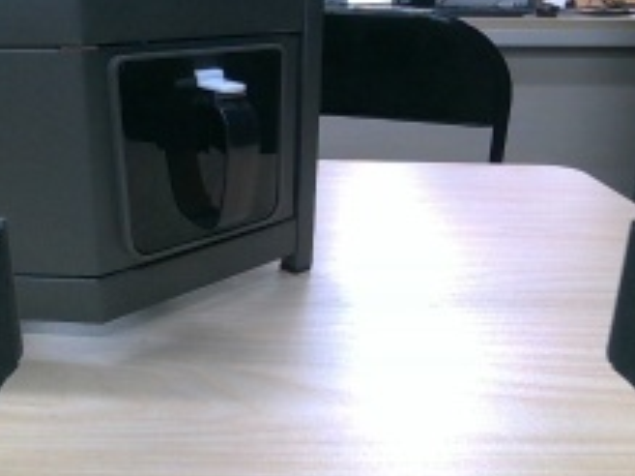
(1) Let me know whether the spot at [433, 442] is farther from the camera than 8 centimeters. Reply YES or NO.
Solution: YES
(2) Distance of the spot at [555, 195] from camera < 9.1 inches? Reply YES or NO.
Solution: NO
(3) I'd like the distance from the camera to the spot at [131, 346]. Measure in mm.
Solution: 179 millimeters
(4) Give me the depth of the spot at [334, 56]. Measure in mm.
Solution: 1028 millimeters
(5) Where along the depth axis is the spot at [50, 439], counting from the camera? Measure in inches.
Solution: 5 inches
